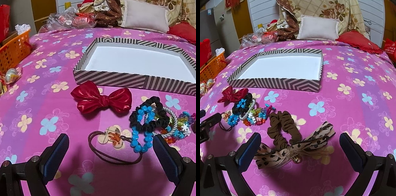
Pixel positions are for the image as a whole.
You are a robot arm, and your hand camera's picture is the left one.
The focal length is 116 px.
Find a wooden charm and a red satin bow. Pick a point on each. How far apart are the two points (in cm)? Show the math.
Wooden charm: at (112, 138), depth ≈ 16.2 cm
Red satin bow: at (102, 100), depth ≈ 19.0 cm
Offset in the image plane ≈ 5.8 cm
Depth offset = 19.0 - 16.2 = 2.8 cm
Distance = sqrt(offset in the image plane^2 + depth offset^2) = sqrt(5.8^2 + 2.8^2) = 6.4 cm
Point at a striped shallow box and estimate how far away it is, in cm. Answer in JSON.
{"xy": [140, 80], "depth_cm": 21.8}
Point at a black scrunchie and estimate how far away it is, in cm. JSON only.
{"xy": [149, 117], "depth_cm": 17.5}
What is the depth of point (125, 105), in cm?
18.6
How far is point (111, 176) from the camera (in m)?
0.132
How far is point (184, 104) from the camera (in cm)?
21.1
